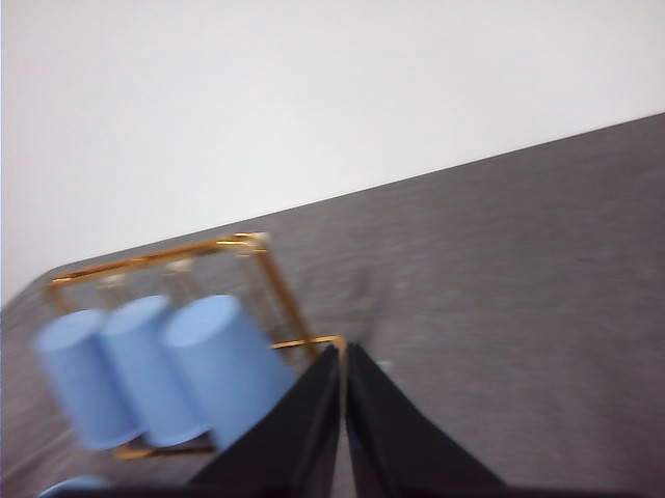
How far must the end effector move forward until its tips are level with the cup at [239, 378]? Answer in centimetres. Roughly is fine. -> 17 centimetres
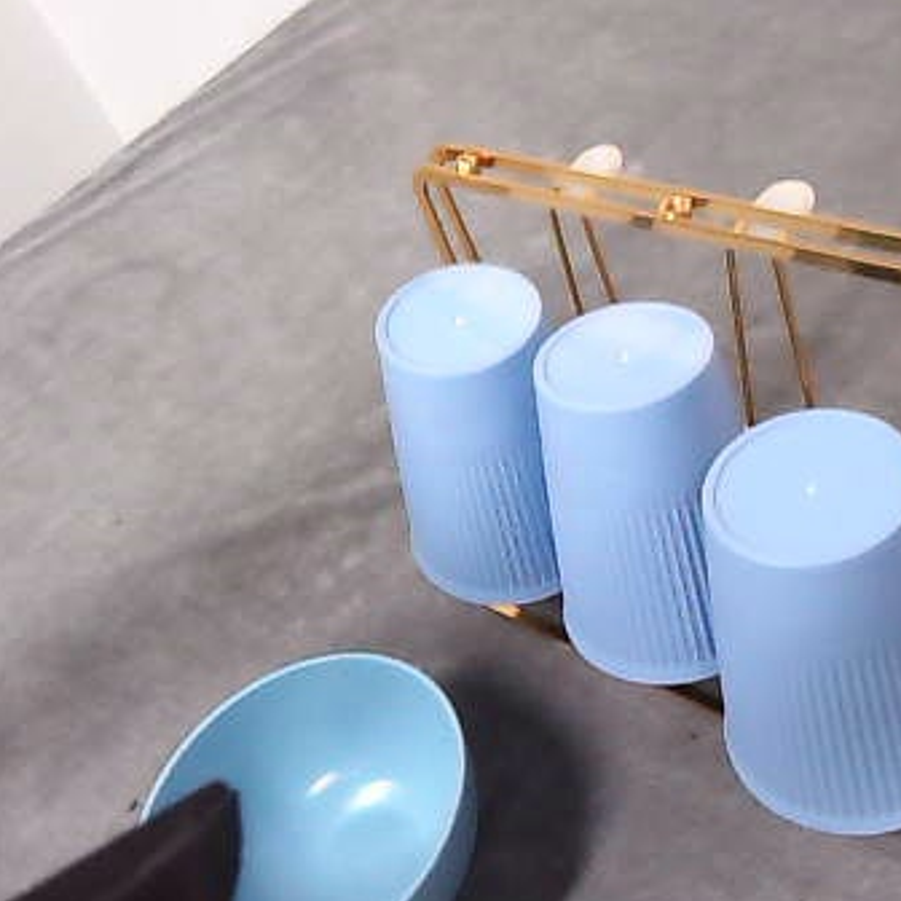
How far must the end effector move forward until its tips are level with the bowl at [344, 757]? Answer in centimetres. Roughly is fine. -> 29 centimetres
